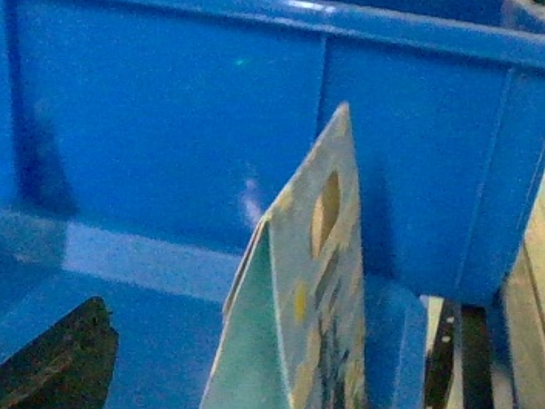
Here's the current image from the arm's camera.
the large blue bin at <216, 36> lateral offset from jaws:
Left: 65 millimetres.
the large blue bin at <216, 36> depth along approach from the gripper tips:
254 millimetres.
